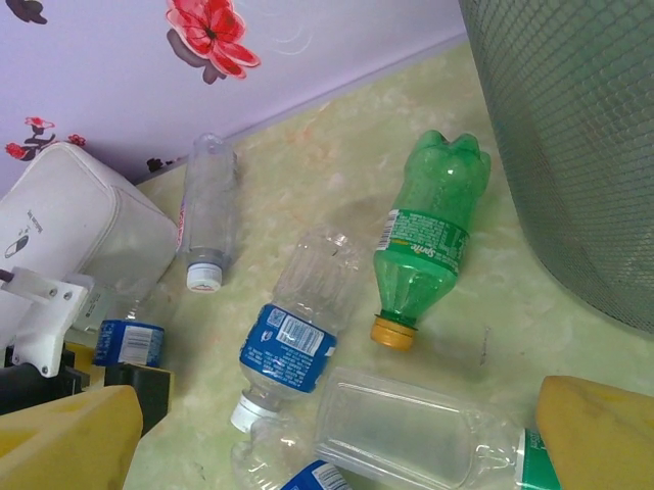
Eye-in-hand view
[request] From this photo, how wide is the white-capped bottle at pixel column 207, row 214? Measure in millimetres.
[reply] around 56 millimetres
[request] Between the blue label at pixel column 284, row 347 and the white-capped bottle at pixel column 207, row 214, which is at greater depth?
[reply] the white-capped bottle
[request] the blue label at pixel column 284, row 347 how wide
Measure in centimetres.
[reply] around 5.9 centimetres
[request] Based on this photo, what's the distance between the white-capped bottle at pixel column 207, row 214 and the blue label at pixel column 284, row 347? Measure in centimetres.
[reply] around 18.7 centimetres
